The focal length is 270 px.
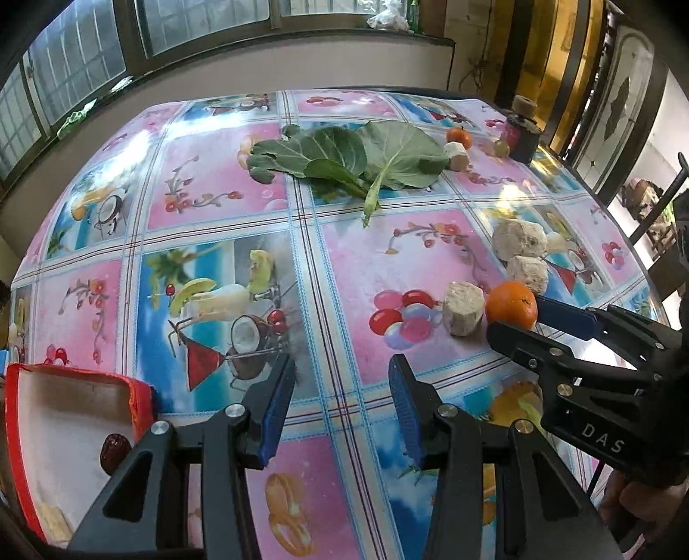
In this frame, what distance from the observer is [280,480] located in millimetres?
108

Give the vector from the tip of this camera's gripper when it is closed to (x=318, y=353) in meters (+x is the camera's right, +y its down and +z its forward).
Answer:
(-0.013, 0.000, 0.014)

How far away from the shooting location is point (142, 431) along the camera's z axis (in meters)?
0.093

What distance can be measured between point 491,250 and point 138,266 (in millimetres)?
277

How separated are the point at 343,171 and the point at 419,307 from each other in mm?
123

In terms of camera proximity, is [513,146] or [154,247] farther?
[513,146]

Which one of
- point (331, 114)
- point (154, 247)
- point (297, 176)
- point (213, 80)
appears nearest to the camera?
point (154, 247)

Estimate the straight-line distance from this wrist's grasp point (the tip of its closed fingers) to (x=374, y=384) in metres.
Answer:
0.024

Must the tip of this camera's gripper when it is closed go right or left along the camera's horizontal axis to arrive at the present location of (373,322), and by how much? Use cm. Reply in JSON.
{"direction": "right", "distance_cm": 1.9}

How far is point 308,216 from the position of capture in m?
0.196

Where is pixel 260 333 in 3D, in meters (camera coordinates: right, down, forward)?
(-0.048, 0.025, 0.150)

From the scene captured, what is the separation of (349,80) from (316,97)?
831 millimetres

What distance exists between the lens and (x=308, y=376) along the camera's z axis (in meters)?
0.138

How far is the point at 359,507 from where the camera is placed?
0.332 feet

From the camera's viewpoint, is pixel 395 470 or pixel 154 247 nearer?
pixel 395 470

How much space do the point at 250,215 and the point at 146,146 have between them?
0.178 metres

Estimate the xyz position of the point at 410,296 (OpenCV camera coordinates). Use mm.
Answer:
(43, 3, 163)

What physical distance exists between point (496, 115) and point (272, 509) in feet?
1.896

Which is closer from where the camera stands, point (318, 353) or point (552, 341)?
point (552, 341)

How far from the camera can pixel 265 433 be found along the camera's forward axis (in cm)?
7.1

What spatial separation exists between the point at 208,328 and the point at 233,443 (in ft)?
0.339

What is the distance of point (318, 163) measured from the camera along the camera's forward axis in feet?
0.625

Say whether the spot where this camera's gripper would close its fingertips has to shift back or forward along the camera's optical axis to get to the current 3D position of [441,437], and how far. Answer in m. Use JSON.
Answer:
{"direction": "back", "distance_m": 0.062}

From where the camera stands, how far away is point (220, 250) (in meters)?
0.177

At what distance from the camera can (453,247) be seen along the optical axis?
0.607 feet

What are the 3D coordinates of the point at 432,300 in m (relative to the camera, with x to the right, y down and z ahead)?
(0.058, 0.006, 0.162)

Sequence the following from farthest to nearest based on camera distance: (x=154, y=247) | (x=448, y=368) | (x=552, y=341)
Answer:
1. (x=154, y=247)
2. (x=448, y=368)
3. (x=552, y=341)
